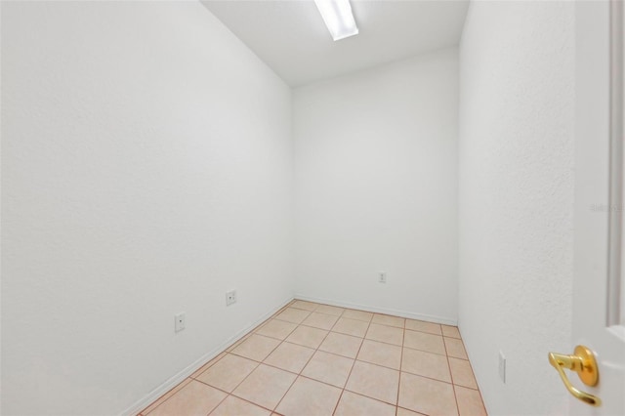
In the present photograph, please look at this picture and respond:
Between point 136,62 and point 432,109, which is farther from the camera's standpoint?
point 432,109

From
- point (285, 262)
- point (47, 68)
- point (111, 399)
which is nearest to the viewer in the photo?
point (47, 68)

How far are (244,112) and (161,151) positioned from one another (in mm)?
891

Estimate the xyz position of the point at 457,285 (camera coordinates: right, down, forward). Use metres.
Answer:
(1.31, 0.70, 2.07)

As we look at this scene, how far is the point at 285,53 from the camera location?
2.16m

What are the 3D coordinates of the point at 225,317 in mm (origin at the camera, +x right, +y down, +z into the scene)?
(-683, 859, 1790)

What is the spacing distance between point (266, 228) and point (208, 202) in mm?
730

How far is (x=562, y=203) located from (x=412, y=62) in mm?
2133

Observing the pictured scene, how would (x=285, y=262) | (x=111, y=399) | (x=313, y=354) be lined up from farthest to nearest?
1. (x=285, y=262)
2. (x=313, y=354)
3. (x=111, y=399)

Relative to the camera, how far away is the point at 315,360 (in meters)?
1.61

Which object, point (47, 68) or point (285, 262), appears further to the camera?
point (285, 262)

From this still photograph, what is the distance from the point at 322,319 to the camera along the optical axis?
2.22 metres

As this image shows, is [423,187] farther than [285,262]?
No

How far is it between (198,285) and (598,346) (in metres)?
1.78

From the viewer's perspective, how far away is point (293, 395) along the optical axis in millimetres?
1316

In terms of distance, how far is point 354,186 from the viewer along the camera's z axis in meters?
2.43

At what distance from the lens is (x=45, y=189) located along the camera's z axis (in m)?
0.95

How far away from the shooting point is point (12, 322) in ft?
2.82

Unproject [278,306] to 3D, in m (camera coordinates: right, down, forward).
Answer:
(-0.36, 1.06, 2.47)

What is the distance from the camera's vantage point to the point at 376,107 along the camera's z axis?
2338 mm

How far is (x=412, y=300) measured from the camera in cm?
223

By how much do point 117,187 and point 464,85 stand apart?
2.44 metres

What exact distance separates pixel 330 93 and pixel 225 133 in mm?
1327
